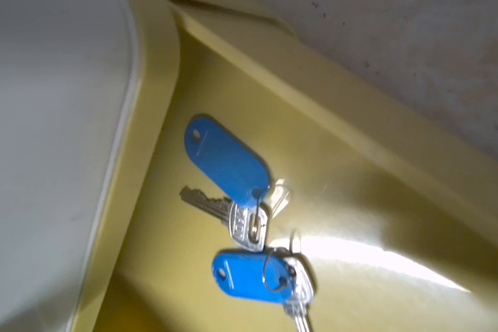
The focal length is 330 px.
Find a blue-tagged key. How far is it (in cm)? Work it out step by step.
Position in the image: (217, 151)
Endpoints: (188, 125), (263, 196)
Span in pixels = sqrt((263 - 188)^2 + (196 - 125)^2) = 103 px
Real span ≈ 4.9 cm
Distance = focal length * real span / span in pixels = 330 * 4.9 / 103 = 15.7 cm
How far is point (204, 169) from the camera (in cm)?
15.8
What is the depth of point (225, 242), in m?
0.166
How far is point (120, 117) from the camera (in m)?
0.071
